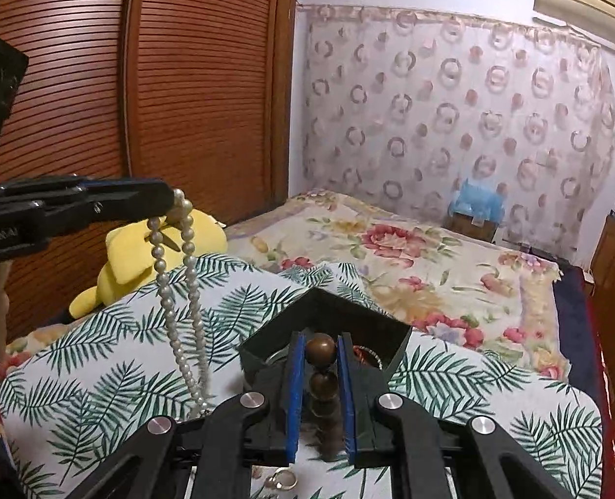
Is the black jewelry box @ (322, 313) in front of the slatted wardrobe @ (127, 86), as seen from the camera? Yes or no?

Yes.

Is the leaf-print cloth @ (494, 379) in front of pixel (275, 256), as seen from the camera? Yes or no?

Yes.

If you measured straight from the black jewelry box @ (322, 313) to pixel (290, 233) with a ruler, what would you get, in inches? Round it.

It comes to 33 inches.

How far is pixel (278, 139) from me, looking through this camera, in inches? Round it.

Maybe 56 inches.

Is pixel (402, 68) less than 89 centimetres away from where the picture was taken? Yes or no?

No.

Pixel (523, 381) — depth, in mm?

Roughly 267 millimetres from the viewpoint.

